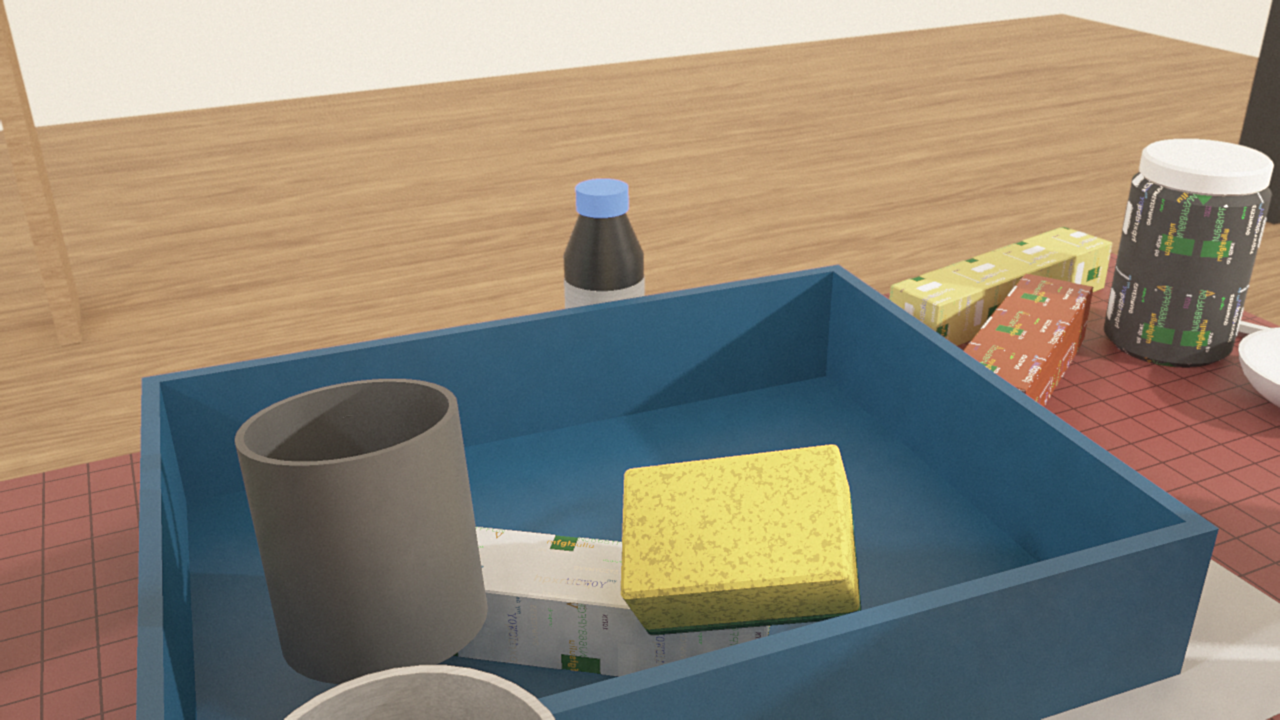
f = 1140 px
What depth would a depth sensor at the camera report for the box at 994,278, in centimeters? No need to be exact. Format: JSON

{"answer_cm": 78}

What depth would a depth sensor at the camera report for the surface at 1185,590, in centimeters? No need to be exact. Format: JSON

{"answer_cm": 46}

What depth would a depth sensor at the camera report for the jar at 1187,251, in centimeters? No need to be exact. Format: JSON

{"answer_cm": 70}

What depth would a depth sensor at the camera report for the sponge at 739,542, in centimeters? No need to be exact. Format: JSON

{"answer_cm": 43}

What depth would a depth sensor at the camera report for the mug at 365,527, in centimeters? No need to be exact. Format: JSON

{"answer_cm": 39}

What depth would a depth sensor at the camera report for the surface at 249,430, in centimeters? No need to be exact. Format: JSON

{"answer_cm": 42}

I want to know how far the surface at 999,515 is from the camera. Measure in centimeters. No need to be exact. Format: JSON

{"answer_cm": 58}

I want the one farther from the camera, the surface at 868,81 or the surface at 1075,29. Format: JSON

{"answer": "surface at 1075,29"}

